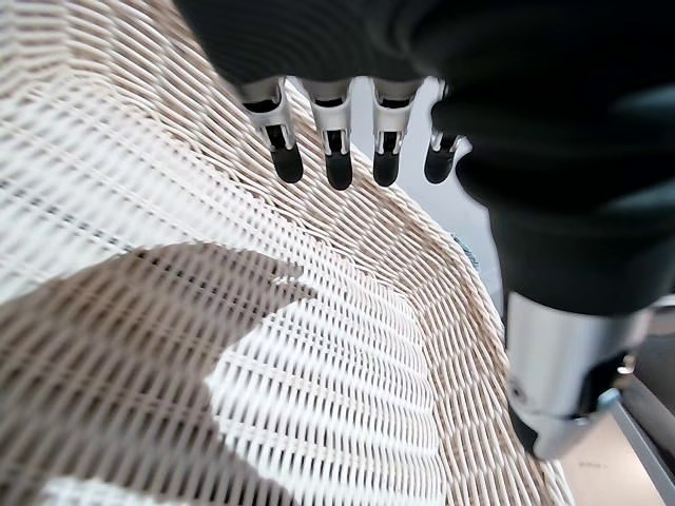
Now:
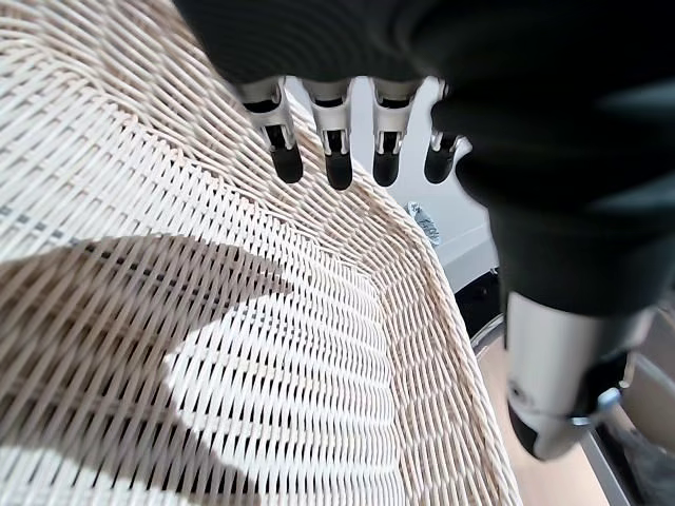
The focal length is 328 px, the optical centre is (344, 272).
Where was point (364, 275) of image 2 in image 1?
[401, 294]
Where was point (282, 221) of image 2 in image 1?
[318, 240]
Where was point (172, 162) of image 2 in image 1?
[218, 184]
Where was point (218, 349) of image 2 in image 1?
[256, 358]
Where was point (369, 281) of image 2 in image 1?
[407, 301]
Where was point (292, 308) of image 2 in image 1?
[328, 322]
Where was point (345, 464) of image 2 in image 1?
[385, 492]
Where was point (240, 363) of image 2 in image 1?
[277, 373]
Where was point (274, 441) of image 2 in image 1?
[310, 457]
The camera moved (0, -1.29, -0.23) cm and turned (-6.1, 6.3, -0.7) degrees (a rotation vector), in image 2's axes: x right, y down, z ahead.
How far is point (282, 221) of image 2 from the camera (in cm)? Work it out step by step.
Match in image 1: (318, 240)
Lens distortion: small
Corrected for the turn = (318, 240) rotated by (6.1, -6.3, 0.7) degrees = (281, 203)
Parallax in y = 203 - 221 = -18 px
Pixels from centre = 203 - 272 = -69 px
Depth = (focal length * move down - pixels from centre * move ahead) / parallax = (328 * (-1.29) - (-69) * (-0.23)) / (-18) = (-423.12 - 15.87) / (-18) = -438.99 / (-18) = 24.4 cm
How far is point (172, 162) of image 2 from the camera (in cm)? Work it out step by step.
Match in image 1: (218, 184)
Lens distortion: small
Corrected for the turn = (218, 184) rotated by (6.1, -6.3, 0.7) degrees = (170, 138)
Parallax in y = 138 - 162 = -24 px
Pixels from centre = 138 - 272 = -134 px
Depth = (focal length * move down - pixels from centre * move ahead) / parallax = (328 * (-1.29) - (-134) * (-0.23)) / (-24) = (-423.12 - 30.82) / (-24) = -453.94 / (-24) = 18.9 cm
